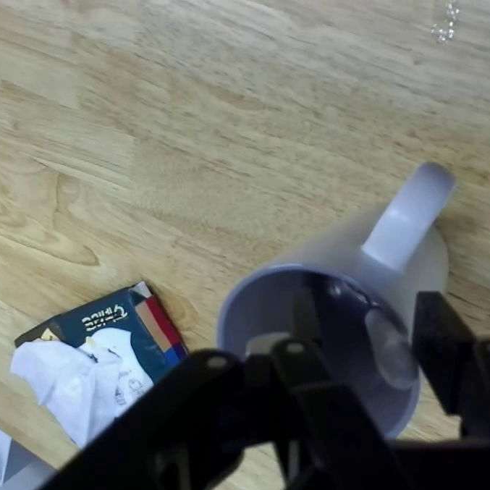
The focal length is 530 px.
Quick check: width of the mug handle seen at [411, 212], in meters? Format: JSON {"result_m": 0.017}
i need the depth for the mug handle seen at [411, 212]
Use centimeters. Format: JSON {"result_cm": 19.7}
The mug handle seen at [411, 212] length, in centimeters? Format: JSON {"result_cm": 4.3}
